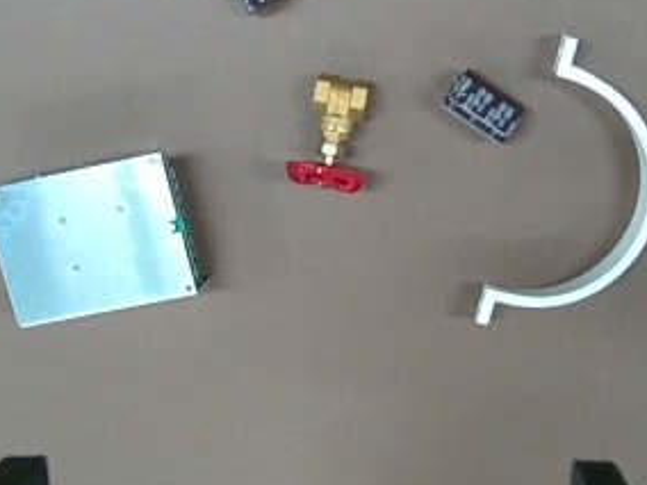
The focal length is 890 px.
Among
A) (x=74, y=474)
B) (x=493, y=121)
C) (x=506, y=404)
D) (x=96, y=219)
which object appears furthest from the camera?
(x=74, y=474)

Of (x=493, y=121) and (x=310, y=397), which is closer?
(x=493, y=121)

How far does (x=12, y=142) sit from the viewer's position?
625mm

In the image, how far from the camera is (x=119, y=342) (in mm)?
656

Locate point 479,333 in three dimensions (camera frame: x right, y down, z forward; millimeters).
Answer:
(110, 63, 623)

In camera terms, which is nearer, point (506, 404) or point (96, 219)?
point (96, 219)

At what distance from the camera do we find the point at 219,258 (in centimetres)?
63.0

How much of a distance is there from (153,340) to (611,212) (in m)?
0.336

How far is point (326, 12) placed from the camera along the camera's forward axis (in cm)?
57.7

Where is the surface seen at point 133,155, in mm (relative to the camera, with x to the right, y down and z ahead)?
(-132, -61, 619)

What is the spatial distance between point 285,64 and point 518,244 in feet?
0.657

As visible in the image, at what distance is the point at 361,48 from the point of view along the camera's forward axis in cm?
58.1

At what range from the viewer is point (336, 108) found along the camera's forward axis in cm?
56.8

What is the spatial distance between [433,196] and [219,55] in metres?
0.174

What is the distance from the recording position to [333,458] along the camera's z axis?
661mm

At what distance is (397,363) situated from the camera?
0.636 metres

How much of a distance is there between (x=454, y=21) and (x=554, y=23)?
0.214ft

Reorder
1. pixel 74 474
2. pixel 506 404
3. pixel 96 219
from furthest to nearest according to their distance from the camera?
1. pixel 74 474
2. pixel 506 404
3. pixel 96 219

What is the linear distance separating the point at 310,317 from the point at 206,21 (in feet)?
0.715

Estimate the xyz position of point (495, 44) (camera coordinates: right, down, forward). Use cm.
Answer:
(11.3, -13.1, 56.9)

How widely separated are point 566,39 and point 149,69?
0.911ft

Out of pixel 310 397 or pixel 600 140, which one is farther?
pixel 310 397

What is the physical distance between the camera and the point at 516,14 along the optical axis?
0.563 m
